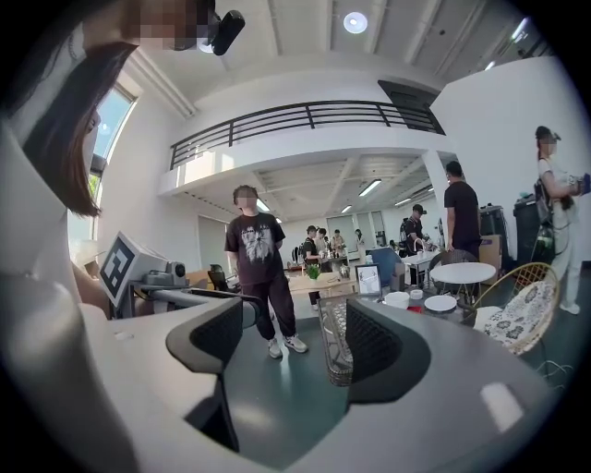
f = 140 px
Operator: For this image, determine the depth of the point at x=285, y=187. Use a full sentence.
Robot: The camera is separated from the point at x=285, y=187 by 333.6 centimetres.
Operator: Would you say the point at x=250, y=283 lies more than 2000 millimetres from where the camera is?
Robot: No
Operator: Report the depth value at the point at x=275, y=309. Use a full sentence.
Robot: Relative to the camera, the point at x=275, y=309 sits at a depth of 114.7 centimetres.
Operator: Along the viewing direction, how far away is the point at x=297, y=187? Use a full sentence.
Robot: From the lens, the point at x=297, y=187 is about 371.0 centimetres away.
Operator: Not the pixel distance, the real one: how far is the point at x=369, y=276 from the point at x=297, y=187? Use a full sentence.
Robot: The real-world distance between the point at x=369, y=276 and the point at x=297, y=187 is approximately 331.1 centimetres.
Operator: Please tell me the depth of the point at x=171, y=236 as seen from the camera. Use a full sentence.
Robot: Looking through the camera, the point at x=171, y=236 is about 244.5 centimetres away.
